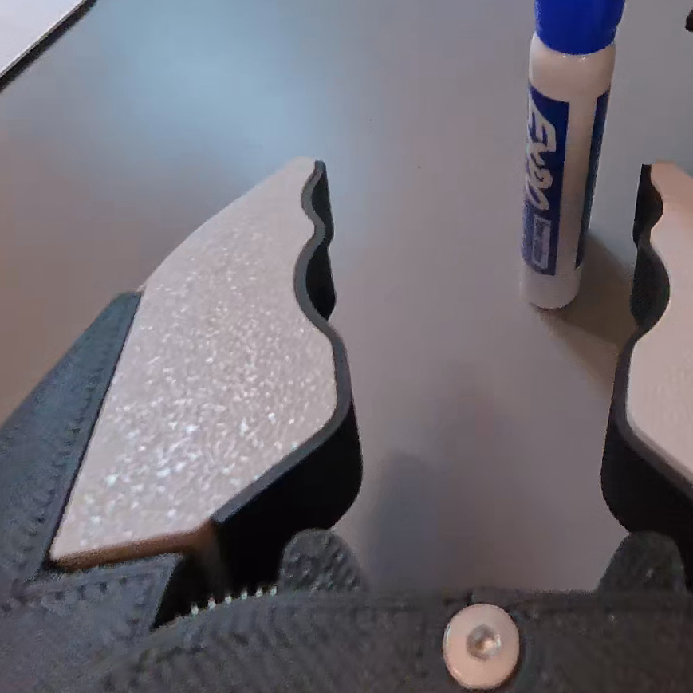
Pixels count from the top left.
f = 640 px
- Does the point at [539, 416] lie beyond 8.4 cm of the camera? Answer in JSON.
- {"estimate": true}
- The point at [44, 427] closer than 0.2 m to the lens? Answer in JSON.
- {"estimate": true}
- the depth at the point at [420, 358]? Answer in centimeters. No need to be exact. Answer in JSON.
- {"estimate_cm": 19}
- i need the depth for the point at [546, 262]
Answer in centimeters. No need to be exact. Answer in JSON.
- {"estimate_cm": 16}
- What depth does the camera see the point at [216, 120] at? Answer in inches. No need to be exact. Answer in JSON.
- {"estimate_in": 10}
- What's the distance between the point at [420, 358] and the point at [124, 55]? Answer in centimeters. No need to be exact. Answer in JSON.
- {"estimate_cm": 19}
